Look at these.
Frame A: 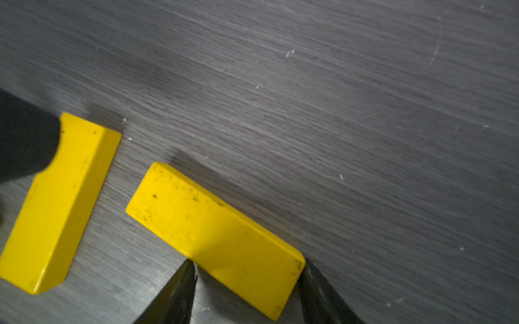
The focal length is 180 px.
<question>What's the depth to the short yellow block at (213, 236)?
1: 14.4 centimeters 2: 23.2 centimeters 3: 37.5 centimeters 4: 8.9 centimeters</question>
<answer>4</answer>
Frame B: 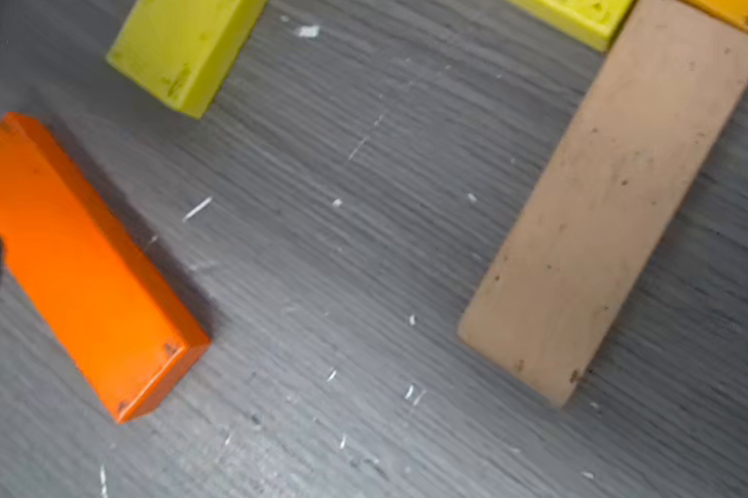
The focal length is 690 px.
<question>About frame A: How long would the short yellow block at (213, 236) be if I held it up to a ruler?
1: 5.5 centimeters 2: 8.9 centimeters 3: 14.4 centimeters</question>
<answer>2</answer>
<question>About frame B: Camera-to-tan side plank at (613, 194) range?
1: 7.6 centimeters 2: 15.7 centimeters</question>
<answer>2</answer>
